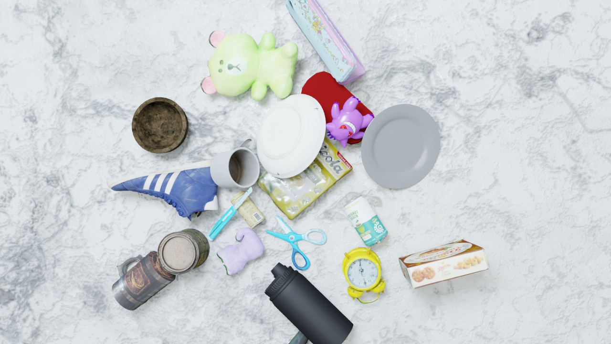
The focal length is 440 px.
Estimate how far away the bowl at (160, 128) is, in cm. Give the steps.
Edge pixels: (131, 125), (188, 125)
Actual size across the view: about 12.4 cm
Size in the image = 188 - 131 = 57 px
Depth = focal length * actual size / size in the image = 440 * 12.4 / 57 = 95.7 cm
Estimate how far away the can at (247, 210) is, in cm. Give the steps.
Edge pixels: (236, 194), (258, 224)
Actual size across the view: about 8.2 cm
Size in the image = sqrt((258 - 236)^2 + (224 - 194)^2) = 37 px
Depth = focal length * actual size / size in the image = 440 * 8.2 / 37 = 97.5 cm
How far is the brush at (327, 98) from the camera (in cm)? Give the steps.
Edge pixels: (304, 83), (361, 139)
Actual size across the view: about 17.1 cm
Size in the image = sqrt((361 - 304)^2 + (139 - 83)^2) = 80 px
Depth = focal length * actual size / size in the image = 440 * 17.1 / 80 = 94.1 cm
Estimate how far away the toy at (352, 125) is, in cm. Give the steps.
Edge pixels: (332, 104), (363, 136)
Actual size across the view: about 8.9 cm
Size in the image = sqrt((363 - 332)^2 + (136 - 104)^2) = 45 px
Depth = focal length * actual size / size in the image = 440 * 8.9 / 45 = 87.0 cm
